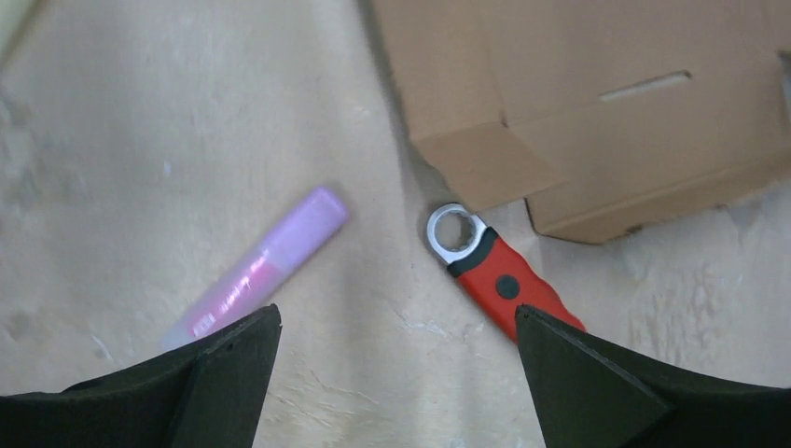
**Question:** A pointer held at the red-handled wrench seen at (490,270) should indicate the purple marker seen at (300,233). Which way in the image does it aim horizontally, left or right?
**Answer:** Left.

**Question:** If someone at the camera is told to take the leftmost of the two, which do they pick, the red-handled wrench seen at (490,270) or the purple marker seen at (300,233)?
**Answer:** The purple marker.

